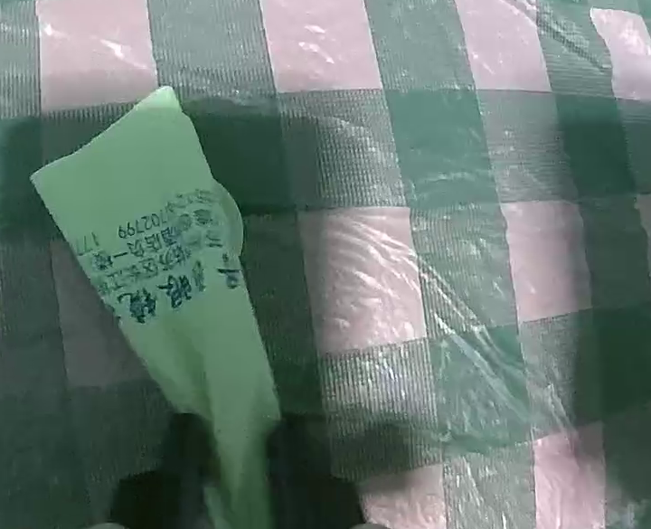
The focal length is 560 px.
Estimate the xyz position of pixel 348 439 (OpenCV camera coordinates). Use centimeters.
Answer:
(0.7, 4.3, 13.3)

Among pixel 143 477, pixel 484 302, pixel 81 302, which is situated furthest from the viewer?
pixel 484 302

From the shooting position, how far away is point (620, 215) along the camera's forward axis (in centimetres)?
16.5

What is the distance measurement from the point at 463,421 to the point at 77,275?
0.105m

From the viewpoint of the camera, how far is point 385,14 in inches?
5.77

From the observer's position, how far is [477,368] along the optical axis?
0.476 feet

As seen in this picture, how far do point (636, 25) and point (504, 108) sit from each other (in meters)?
0.083

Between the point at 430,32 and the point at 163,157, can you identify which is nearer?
the point at 163,157

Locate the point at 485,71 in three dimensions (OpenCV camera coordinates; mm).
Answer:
(49, -57, 154)

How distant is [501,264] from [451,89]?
0.168 ft

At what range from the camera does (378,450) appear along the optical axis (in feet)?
0.442

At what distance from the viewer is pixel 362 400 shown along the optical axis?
135mm

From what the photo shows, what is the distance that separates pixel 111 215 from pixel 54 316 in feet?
0.089

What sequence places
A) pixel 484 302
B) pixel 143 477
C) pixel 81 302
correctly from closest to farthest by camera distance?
pixel 143 477 → pixel 81 302 → pixel 484 302

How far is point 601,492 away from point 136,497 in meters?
0.142

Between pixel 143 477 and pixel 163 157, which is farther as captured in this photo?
pixel 163 157

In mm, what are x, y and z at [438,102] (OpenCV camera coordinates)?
(33, -45, 150)

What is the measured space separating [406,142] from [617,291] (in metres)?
0.085

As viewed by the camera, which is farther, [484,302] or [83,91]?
[484,302]

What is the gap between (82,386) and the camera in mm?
115

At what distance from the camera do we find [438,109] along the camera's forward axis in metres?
0.149

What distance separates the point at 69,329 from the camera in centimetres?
11.6

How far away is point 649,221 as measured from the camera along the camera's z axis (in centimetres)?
16.8
